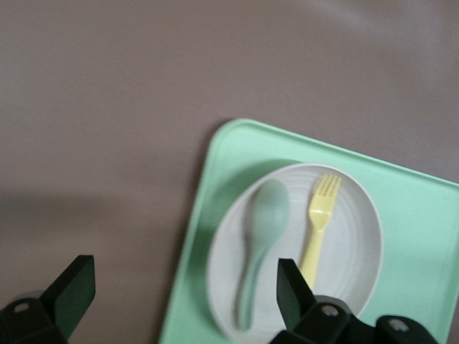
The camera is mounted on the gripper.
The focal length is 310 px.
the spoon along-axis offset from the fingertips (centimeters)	12.2
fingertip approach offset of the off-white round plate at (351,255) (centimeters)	16.8
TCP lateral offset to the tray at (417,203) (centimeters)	26.6 to the right
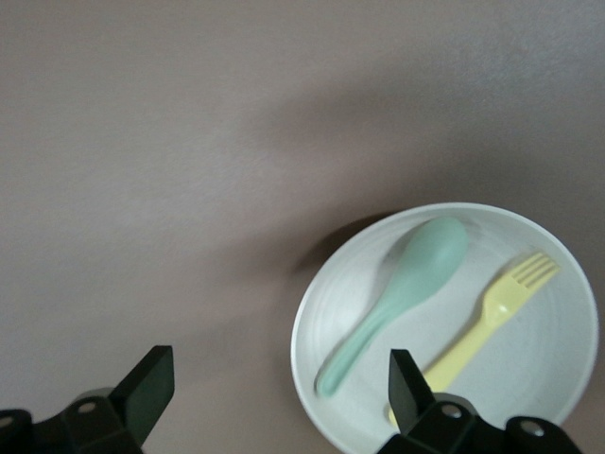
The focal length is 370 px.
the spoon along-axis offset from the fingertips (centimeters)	7.3
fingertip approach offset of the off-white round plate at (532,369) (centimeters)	9.5
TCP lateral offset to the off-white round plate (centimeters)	17.5 to the right
